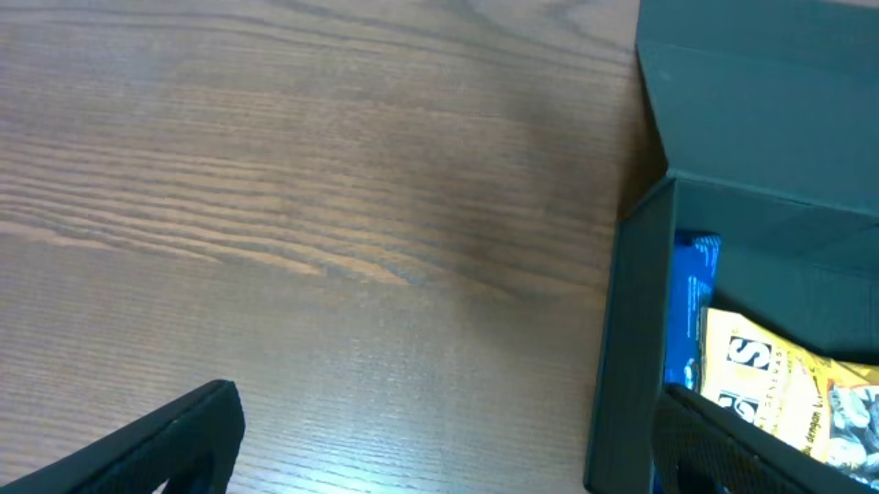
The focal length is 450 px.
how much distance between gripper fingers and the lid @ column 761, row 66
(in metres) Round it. 0.41 metres
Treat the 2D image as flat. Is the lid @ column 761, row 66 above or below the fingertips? above
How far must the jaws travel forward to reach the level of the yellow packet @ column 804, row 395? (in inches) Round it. 5 inches
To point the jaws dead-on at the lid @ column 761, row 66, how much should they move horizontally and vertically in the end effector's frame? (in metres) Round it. right by 0.26 metres / up by 0.05 metres
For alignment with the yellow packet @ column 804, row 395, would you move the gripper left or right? right
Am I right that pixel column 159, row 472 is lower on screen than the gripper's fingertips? yes
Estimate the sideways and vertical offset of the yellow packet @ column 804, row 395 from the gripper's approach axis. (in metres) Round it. right by 0.20 metres / down by 0.11 metres
